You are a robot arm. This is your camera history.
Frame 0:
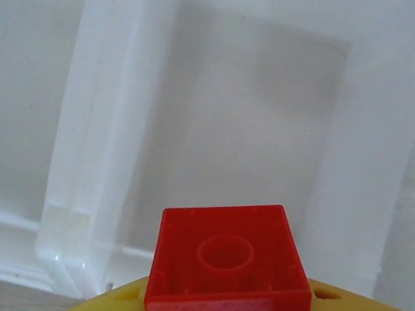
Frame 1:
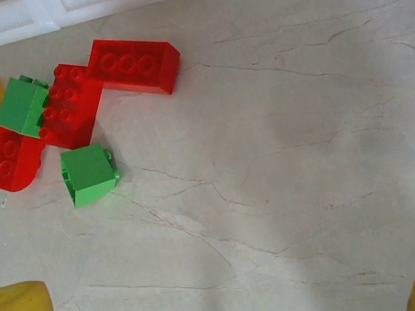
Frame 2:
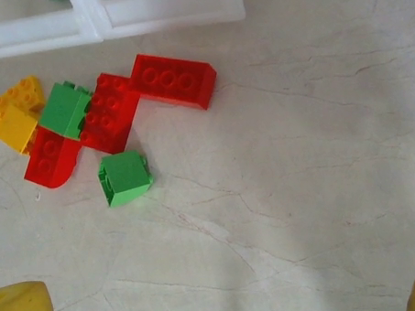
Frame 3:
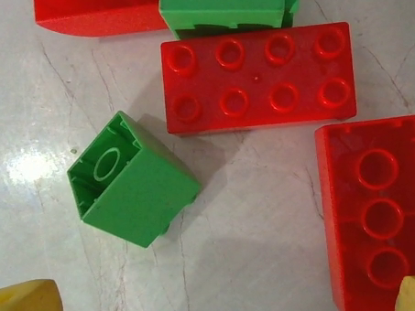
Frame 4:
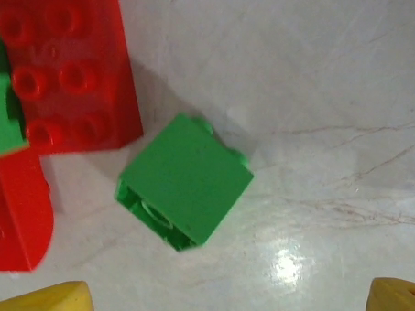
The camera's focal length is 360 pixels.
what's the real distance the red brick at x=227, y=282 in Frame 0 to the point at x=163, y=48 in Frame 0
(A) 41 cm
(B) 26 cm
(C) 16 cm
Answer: (C)
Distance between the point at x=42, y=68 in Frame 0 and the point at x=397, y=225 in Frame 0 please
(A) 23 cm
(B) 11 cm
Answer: (A)
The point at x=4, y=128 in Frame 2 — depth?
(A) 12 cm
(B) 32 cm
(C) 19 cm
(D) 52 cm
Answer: (B)
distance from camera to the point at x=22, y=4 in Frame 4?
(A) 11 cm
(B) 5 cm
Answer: (A)
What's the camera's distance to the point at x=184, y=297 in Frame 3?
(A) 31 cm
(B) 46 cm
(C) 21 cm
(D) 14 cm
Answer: (D)
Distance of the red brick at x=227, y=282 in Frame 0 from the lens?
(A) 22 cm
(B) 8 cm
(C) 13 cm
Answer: (B)
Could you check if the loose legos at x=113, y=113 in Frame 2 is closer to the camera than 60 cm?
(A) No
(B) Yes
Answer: (B)
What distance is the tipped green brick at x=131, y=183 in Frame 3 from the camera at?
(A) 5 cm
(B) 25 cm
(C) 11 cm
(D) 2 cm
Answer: (C)
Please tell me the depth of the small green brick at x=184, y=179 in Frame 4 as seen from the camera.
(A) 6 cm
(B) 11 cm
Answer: (B)
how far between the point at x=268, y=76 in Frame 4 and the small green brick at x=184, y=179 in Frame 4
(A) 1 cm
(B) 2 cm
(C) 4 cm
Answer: (C)
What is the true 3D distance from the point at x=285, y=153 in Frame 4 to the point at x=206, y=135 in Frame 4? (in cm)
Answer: 3 cm
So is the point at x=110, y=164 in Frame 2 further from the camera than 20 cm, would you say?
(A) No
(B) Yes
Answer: (B)
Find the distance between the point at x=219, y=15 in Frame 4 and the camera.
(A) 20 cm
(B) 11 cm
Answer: (B)
